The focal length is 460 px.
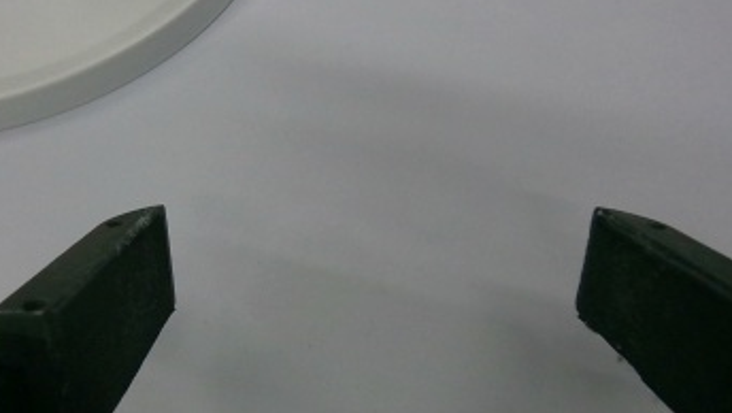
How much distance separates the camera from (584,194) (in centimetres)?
12.9

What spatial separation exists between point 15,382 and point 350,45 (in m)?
0.13

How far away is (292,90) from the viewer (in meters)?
0.14

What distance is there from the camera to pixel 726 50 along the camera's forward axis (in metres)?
0.16

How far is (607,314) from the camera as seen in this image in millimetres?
85

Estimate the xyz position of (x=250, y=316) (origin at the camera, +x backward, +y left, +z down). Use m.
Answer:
(-0.109, 0.028, 0.026)

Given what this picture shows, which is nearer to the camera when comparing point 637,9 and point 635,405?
point 635,405

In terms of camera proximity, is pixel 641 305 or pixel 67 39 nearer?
pixel 641 305

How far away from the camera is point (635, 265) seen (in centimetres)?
7.8

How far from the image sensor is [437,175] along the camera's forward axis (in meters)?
0.13

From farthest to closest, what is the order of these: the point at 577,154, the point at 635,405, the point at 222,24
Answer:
the point at 222,24, the point at 577,154, the point at 635,405

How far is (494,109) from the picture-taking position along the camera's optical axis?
0.14 meters

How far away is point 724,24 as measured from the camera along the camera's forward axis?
16.3cm

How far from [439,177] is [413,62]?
44 mm

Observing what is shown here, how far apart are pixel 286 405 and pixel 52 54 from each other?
0.13m

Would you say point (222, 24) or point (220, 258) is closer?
point (220, 258)

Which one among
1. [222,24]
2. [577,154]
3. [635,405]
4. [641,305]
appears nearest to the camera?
[641,305]

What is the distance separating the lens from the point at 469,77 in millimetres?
147

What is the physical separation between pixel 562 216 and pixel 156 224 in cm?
10.0

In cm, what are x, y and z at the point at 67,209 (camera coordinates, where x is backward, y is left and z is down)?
(-12.0, 8.1, 0.1)

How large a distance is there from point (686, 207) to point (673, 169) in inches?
0.48

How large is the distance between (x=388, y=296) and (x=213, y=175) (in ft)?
0.19

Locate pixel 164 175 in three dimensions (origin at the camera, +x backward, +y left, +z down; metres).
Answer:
(-0.126, 0.057, -0.009)
